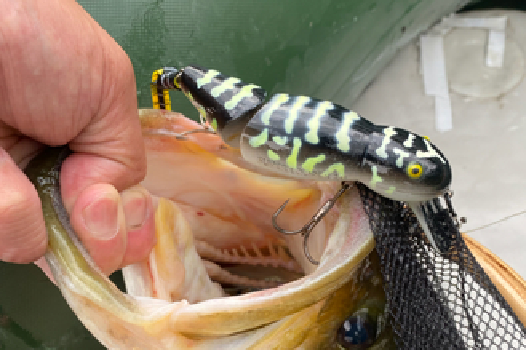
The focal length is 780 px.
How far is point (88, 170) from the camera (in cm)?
36.4
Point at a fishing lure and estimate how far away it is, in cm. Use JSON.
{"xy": [315, 143], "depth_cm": 31.6}
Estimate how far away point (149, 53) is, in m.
0.439
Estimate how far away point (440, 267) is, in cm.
38.3
